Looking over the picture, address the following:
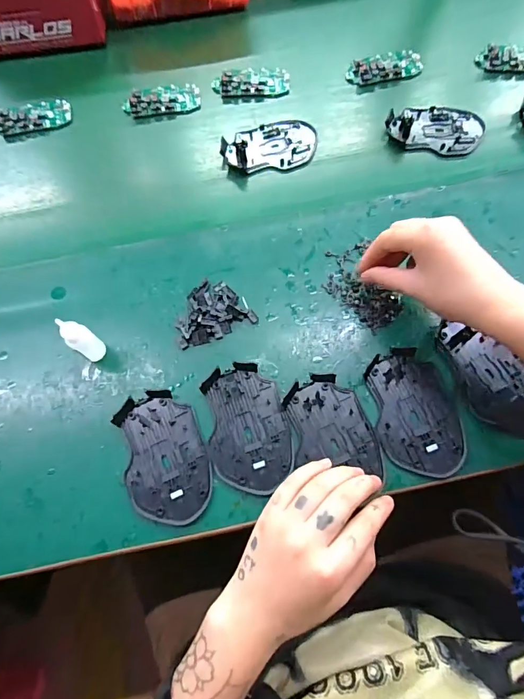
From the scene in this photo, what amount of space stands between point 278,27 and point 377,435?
1.895 feet

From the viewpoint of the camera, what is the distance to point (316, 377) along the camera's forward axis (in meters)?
0.370

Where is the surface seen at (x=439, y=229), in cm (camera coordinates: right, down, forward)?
(14.1, -9.5, 31.5)

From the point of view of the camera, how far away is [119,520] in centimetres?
34.8

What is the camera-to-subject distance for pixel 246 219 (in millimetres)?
443

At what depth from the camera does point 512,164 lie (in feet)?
1.497

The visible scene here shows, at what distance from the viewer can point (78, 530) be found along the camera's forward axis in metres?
0.349

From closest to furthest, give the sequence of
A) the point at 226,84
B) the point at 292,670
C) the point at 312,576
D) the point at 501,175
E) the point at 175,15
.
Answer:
1. the point at 312,576
2. the point at 292,670
3. the point at 501,175
4. the point at 226,84
5. the point at 175,15

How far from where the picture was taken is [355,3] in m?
0.573

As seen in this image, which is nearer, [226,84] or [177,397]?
[177,397]

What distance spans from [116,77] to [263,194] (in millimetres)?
281

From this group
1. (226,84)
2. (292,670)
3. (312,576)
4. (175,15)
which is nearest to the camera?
(312,576)

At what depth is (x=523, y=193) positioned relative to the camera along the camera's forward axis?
0.440 meters

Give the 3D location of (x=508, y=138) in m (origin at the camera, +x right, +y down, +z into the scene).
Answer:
(0.296, -0.253, 0.478)

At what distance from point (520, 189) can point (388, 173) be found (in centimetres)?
14.3

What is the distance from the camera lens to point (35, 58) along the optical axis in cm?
55.5

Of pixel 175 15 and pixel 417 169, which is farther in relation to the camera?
pixel 175 15

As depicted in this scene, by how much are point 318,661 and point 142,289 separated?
381 millimetres

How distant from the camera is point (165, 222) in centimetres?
44.9

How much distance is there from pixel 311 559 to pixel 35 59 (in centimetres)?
71.0

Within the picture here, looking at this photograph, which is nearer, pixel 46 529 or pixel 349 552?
pixel 349 552

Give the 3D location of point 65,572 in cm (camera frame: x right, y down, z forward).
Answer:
(-53.0, 60.3, 107.3)

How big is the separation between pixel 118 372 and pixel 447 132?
1.545 ft
